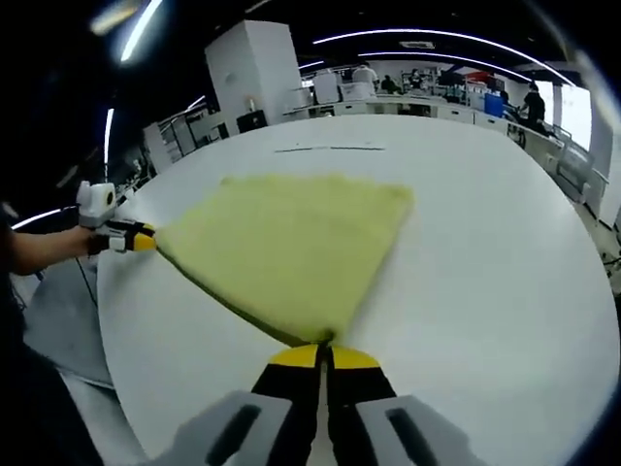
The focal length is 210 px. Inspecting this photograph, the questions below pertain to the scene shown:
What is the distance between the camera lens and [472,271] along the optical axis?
135 millimetres

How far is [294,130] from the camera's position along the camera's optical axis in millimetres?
741

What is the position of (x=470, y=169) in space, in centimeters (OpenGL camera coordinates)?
(26.2, 14.0, -26.7)

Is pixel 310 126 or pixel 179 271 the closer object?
pixel 179 271

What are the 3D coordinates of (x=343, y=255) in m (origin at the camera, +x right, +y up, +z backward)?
(0.018, -0.005, -0.162)

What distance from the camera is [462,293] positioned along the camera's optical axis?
0.408 feet

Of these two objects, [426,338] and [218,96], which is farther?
[218,96]

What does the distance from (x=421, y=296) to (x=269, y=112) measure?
2932 millimetres

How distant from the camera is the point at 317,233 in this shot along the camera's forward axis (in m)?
0.190

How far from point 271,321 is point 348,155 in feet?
1.139

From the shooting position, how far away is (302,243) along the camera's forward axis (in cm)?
18.4

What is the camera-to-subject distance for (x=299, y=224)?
0.207m

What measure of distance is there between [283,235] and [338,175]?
154mm

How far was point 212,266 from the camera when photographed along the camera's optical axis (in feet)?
0.622

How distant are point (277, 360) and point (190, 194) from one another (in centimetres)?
49.1

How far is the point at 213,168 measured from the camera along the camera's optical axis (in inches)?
22.33

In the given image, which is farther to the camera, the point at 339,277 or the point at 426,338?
the point at 339,277
